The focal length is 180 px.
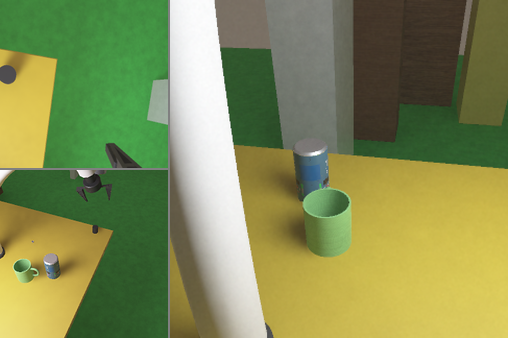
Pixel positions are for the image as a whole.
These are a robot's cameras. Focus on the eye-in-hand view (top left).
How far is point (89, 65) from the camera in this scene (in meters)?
1.392

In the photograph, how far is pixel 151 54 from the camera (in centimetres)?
159.2

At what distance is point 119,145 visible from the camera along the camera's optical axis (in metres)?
1.469

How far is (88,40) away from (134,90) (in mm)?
548

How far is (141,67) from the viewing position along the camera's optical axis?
5.107 ft

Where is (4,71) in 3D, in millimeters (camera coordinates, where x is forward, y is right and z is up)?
(305, -141, 23)

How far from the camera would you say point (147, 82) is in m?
1.576

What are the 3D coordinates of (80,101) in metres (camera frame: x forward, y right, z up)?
(1.358, -0.030, -0.132)

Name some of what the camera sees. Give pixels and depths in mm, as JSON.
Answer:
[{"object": "cylinder", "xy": [7, 74], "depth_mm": 306}]

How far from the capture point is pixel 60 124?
1.294 meters

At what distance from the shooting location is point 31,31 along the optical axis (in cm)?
124.1

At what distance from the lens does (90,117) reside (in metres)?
1.384
